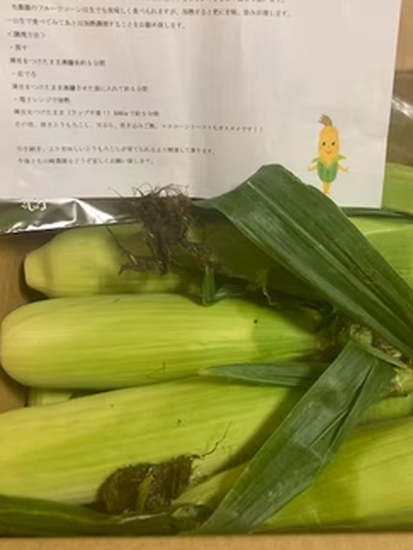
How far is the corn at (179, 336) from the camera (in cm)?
36.7
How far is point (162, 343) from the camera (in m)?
0.337
